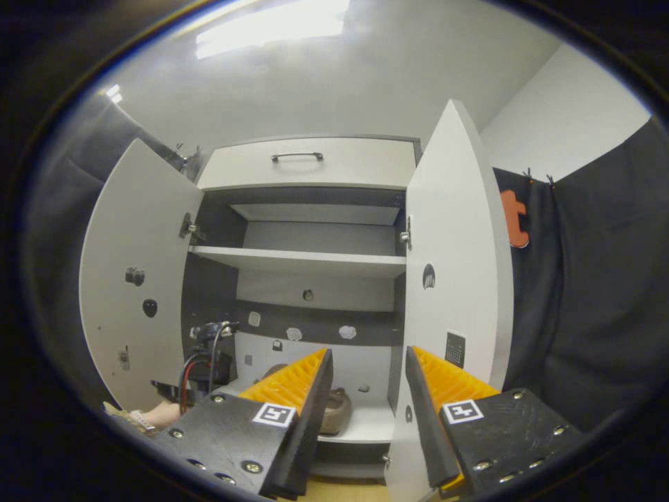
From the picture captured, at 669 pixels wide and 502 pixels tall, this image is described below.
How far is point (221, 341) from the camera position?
0.55 meters

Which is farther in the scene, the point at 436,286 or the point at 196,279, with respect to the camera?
the point at 196,279

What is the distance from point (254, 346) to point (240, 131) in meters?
2.05

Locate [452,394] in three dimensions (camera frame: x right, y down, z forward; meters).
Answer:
(0.052, 0.077, 0.073)

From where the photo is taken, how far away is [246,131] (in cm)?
172.3

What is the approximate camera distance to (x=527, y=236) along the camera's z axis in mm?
609

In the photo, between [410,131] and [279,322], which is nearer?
[279,322]

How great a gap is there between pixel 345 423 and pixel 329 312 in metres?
0.36

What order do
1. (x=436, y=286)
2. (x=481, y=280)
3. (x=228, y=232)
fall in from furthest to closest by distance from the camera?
(x=228, y=232) > (x=436, y=286) > (x=481, y=280)

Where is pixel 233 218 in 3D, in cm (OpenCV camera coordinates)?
(-30.0, -10.7, 60.5)

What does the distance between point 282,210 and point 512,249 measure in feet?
2.54

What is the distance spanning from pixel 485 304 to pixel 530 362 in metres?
0.82

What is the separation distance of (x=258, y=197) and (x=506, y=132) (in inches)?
78.92

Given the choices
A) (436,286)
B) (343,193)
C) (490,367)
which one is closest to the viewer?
(490,367)

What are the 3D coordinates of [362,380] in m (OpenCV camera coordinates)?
(0.066, 0.426, 0.549)

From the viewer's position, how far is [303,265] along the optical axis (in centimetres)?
47.8

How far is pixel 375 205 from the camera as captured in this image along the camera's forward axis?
487 mm

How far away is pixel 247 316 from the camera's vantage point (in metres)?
0.64

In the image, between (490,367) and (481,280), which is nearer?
(490,367)

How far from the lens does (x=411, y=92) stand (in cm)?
128.5

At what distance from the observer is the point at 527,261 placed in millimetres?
586

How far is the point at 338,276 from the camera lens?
64.3 centimetres

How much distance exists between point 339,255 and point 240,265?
33.0cm
